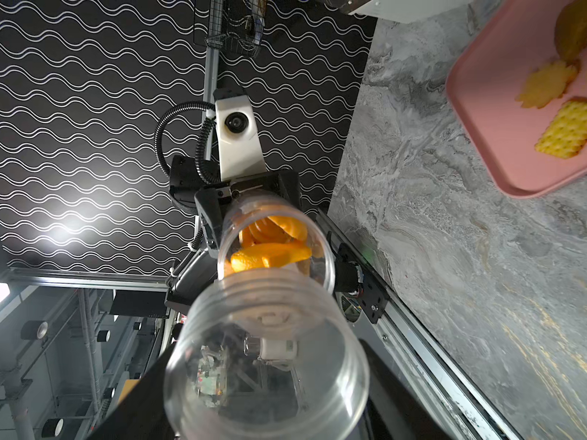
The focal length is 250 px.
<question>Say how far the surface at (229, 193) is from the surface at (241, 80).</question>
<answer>My estimate is 529 mm.</answer>
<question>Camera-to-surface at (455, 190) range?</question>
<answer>It's roughly 381 mm from the lens.</answer>
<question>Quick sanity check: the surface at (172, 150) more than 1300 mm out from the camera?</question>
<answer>no</answer>
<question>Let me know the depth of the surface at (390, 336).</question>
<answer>The surface at (390, 336) sits about 476 mm away.</answer>
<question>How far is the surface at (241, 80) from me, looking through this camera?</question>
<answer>Depth: 647 mm.</answer>
